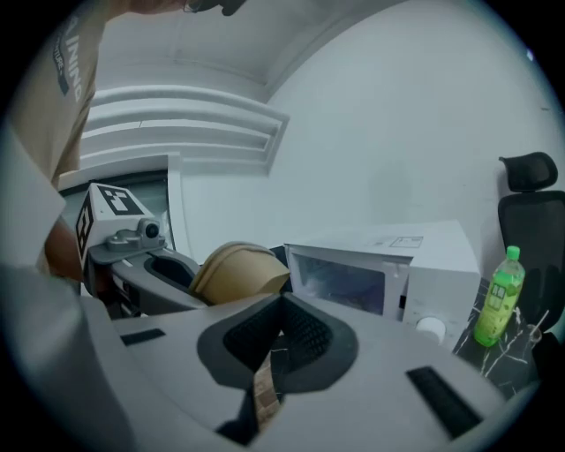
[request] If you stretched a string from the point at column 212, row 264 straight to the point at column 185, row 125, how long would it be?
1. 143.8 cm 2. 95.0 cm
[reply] 1
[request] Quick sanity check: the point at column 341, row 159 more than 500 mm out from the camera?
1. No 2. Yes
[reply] 2
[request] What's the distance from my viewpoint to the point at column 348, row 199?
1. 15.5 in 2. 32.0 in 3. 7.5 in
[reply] 2
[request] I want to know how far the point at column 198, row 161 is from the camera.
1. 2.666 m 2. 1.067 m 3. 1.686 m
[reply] 2
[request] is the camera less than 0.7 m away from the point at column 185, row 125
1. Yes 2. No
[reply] 2
